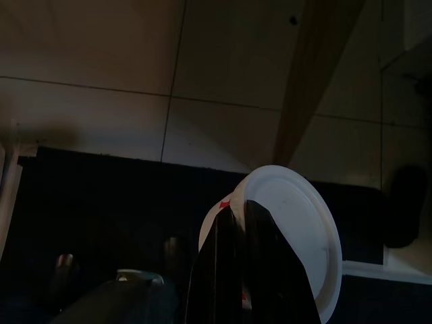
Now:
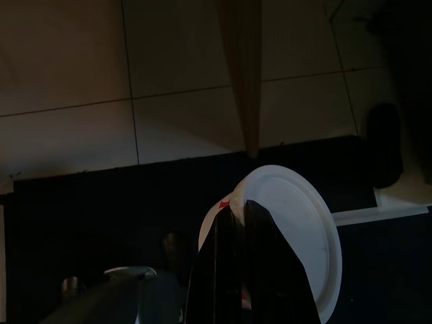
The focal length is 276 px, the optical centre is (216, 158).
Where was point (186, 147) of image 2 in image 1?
[211, 157]
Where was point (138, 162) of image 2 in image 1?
[161, 159]
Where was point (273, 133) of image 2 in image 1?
[298, 166]
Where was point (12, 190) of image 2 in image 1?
[35, 155]
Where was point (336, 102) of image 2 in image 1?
[367, 152]
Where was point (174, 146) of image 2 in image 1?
[199, 153]
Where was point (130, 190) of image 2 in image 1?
[146, 185]
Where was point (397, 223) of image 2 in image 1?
[400, 287]
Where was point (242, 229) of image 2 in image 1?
on the gripper
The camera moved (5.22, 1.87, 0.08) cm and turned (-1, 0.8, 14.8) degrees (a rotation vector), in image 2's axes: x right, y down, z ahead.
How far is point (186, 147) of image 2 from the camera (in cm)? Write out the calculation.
Same point in image 1: (211, 157)
Lens distortion: small
Without the rotation = (211, 157) rotated by (1, -0.8, -14.8) degrees = (206, 154)
Disparity in x = 206 − 186 = 20 px
Pixels from centre = 206 − 216 = -10 px
Depth = (focal length × move right − pixels from centre × move ahead) / disparity = (276 × 5.22 − (-10) × 0.08) / 20 = (1440.72 − (-0.8)) / 20 = 1441.52 / 20 = 72.1 cm
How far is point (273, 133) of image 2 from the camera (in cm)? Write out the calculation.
Same point in image 1: (298, 166)
Lens distortion: small
Without the rotation = (298, 166) rotated by (1, -0.8, -14.8) degrees = (293, 141)
Disparity in x = 293 − 273 = 20 px
Pixels from centre = 293 − 216 = 77 px
Depth = (focal length × move right − pixels from centre × move ahead) / disparity = (276 × 5.22 − 77 × 0.08) / 20 = (1440.72 − 6.16) / 20 = 1434.56 / 20 = 71.7 cm
